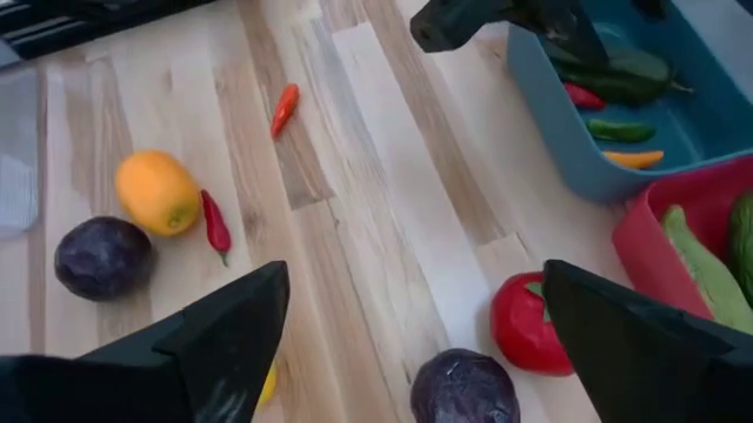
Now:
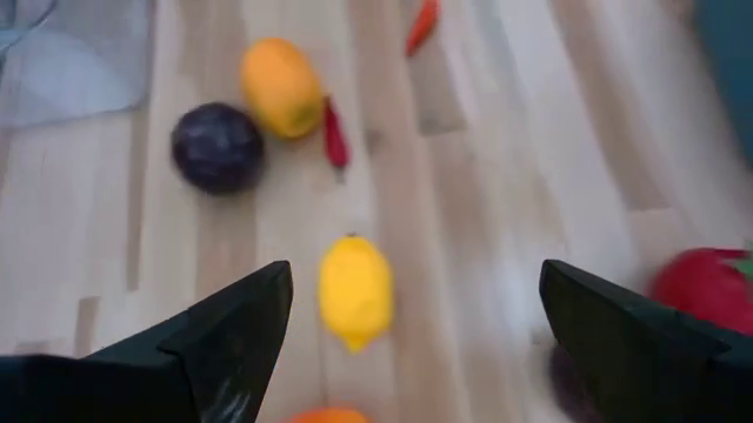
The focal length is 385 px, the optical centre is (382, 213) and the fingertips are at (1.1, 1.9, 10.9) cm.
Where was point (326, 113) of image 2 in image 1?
[204, 206]
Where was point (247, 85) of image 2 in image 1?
[122, 197]
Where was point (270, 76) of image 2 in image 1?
[140, 186]
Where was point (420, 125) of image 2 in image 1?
[290, 199]
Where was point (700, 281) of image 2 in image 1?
[511, 306]
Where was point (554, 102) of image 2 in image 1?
[405, 160]
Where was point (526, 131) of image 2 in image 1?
[382, 189]
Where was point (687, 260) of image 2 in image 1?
[509, 286]
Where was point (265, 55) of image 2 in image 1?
[134, 169]
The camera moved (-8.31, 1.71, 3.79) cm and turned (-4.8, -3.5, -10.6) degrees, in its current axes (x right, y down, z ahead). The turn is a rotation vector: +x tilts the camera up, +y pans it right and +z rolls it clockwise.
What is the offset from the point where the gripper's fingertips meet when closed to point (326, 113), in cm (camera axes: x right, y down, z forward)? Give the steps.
In image 1: (204, 206)
Lens distortion: small
Without the rotation = (204, 206) rotated by (4.8, 3.5, 10.6) degrees = (237, 144)
Disparity in x = 237 - 326 = -89 px
Pixels from centre = 237 - 382 = -145 px
Depth = (focal length * move right - pixels from centre * move ahead) / disparity = (385 * (-8.31) - (-145) * 3.79) / (-89) = (-3199.35 - (-549.55)) / (-89) = -2649.8 / (-89) = 29.8 cm
Right of the camera = (x - centre x) * depth / focal length = (326 - 382) * 29.8 / 385 = -4.3 cm
Down from the camera = (y - centre y) * depth / focal length = (113 - 213) * 29.8 / 385 = -7.7 cm
From the fingertips = (right, down, depth) - fingertips = (-4.3, -7.7, 29.8) - (1.1, 1.9, 10.9) = (-5.4, -9.6, 18.9) cm
Between the fingers? no
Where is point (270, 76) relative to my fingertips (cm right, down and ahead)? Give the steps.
In image 1: (140, 186)
Lens distortion: small
Without the rotation = (140, 186) rotated by (4.8, 3.5, 10.6) degrees = (180, 114)
Disparity in x = 180 - 270 = -90 px
Pixels from centre = 180 - 382 = -202 px
Depth = (focal length * move right - pixels from centre * move ahead) / disparity = (385 * (-8.31) - (-202) * 3.79) / (-90) = (-3199.35 - (-765.58)) / (-90) = -2433.77 / (-90) = 27.0 cm
Right of the camera ~ -8.0 cm
Down from the camera ~ -9.7 cm
From the fingertips = (right, down, depth) - fingertips = (-8.0, -9.7, 27.0) - (1.1, 1.9, 10.9) = (-9.1, -11.6, 16.1) cm
Between the fingers? no
